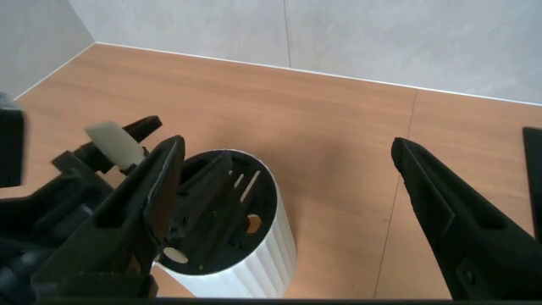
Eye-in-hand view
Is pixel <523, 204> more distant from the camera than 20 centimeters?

Yes

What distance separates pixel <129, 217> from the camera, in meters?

0.082 meters

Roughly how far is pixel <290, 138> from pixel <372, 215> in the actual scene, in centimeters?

24.2 centimeters

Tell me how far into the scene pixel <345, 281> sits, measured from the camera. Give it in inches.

16.1 inches

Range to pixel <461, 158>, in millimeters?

522 millimeters

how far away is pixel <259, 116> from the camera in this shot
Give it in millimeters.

686 millimeters

